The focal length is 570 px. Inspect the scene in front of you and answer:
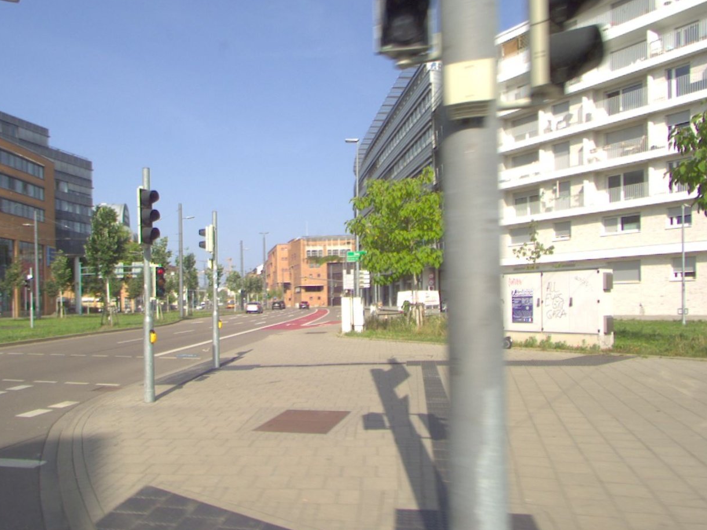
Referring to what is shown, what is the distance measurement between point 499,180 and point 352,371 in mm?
8546

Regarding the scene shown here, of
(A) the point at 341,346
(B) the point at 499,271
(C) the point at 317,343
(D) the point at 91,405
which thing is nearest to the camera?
(B) the point at 499,271

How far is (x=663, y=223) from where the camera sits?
3861 centimetres

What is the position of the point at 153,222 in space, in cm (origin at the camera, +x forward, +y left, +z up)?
(839, 305, 63)

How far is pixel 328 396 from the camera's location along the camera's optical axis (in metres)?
8.34

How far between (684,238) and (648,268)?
9.29ft

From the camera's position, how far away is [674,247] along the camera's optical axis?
3794cm

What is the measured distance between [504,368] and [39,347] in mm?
18250

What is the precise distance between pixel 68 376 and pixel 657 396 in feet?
34.0

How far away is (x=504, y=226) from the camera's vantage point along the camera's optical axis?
277 centimetres

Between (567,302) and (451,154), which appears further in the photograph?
(567,302)

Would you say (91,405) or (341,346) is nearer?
(91,405)

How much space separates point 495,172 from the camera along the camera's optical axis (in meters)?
2.72

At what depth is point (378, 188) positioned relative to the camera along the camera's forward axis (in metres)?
20.7

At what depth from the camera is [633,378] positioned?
32.7 feet

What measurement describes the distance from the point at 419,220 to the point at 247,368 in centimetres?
1128

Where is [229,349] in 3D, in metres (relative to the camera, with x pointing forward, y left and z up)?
(17.88, 4.02, -2.61)

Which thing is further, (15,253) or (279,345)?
(15,253)

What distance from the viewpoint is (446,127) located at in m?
2.80

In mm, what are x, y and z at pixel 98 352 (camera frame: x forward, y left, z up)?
(15973, 7608, -2500)

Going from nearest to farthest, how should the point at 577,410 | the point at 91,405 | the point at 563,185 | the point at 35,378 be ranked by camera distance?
1. the point at 577,410
2. the point at 91,405
3. the point at 35,378
4. the point at 563,185

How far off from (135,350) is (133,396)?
28.9 ft

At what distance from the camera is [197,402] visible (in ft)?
26.6
